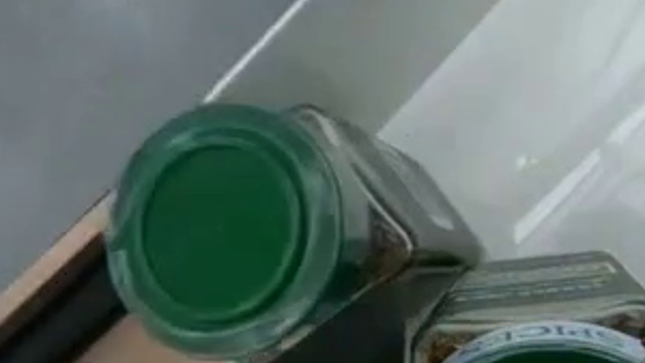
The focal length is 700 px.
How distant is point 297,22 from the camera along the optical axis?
6.11 inches

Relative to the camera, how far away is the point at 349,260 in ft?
0.381

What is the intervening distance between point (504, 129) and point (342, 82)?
5.7cm

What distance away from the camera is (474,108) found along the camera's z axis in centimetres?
21.4

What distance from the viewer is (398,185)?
0.515 feet

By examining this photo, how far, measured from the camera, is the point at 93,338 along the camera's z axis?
25.7 centimetres

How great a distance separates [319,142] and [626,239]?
0.395 ft

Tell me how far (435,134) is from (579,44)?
0.173 feet

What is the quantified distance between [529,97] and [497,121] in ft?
0.041

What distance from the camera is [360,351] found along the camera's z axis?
82mm

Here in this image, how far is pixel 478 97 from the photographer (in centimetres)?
21.4

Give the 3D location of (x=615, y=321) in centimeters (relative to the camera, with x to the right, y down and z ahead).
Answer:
(3.8, 1.8, 8.6)

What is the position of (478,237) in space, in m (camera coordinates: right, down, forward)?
(0.048, 0.017, 0.209)

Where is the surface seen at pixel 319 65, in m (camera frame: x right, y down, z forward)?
(0.000, -0.028, 0.171)

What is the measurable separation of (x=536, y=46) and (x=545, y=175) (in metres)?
0.041

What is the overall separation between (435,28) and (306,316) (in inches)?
4.51

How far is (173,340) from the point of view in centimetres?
12.0

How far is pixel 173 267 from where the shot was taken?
121 millimetres
